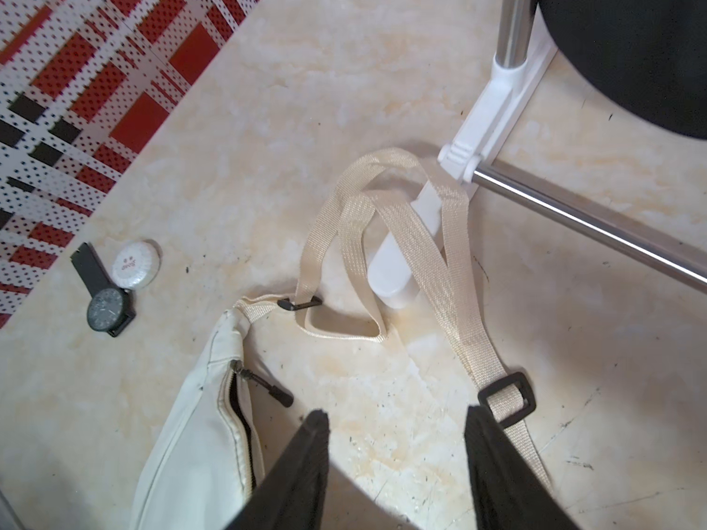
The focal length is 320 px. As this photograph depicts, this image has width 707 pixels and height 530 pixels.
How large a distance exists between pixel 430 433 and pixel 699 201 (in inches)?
10.63

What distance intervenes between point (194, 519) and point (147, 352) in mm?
147

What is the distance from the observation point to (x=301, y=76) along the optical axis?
36.6 cm

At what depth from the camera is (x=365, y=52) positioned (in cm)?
35.0

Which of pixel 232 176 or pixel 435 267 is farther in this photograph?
pixel 232 176

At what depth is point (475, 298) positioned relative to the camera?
23.8 cm

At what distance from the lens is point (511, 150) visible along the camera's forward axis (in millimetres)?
271

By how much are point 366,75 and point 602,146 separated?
0.795ft

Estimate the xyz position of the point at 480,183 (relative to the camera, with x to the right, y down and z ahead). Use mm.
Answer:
(104, -61, 243)

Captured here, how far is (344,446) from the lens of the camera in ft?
0.813

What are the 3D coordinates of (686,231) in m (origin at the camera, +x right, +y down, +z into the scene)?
(0.258, -0.024, 0.213)

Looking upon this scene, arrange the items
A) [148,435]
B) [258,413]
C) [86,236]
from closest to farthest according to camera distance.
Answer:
1. [258,413]
2. [148,435]
3. [86,236]

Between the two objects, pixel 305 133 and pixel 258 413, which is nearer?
pixel 258 413

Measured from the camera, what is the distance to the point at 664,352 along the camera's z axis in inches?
7.81

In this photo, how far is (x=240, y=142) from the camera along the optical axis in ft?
1.192

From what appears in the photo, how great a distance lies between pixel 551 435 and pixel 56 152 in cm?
56.3

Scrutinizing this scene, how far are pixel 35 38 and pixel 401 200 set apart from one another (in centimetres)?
39.9

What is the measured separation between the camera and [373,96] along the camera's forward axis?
0.330 metres

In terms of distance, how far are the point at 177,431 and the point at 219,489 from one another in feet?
0.208

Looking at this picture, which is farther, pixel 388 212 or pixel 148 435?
pixel 148 435

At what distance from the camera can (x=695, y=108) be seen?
0.135 metres

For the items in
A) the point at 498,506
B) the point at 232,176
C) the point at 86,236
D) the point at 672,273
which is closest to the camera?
the point at 498,506

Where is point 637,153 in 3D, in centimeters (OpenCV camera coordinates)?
(24.2, -8.9, 23.8)
